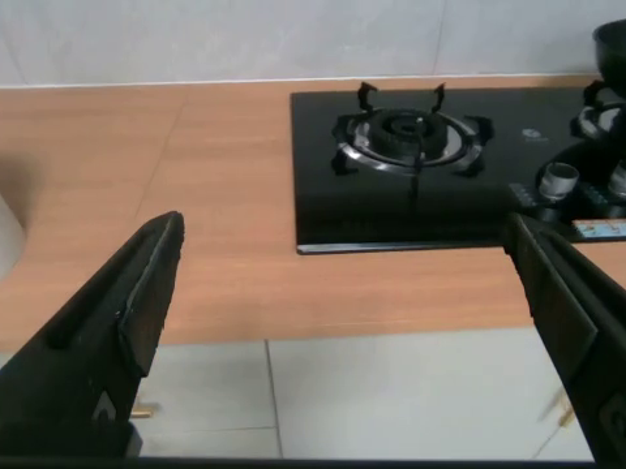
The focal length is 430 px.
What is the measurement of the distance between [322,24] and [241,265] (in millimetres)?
555

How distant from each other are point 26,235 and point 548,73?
1.001 m

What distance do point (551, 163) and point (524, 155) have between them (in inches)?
1.47

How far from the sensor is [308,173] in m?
0.589

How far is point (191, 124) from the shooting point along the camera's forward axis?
70.8cm

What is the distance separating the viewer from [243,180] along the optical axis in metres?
0.585

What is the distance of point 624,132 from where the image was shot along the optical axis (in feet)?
1.973

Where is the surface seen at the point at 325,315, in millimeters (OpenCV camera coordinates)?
(12, 80, 421)

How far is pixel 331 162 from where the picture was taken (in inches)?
24.10

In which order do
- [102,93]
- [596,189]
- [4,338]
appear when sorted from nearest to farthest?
[4,338]
[596,189]
[102,93]

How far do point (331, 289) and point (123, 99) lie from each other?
582mm

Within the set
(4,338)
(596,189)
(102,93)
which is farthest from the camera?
(102,93)

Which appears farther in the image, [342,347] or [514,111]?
[514,111]

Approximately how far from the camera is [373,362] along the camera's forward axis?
45.5 cm

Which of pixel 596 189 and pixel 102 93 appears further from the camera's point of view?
pixel 102 93

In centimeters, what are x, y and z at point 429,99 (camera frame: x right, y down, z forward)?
(21.1, -24.5, 77.3)

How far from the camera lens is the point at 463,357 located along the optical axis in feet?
1.505

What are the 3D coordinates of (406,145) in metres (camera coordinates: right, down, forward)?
(0.137, -0.131, 0.626)

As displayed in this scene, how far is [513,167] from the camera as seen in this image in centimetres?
61.1

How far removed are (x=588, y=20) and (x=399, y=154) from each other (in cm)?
56.6

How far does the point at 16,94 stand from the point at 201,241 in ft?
1.978

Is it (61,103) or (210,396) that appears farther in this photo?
(61,103)

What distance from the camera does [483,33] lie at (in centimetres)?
84.1
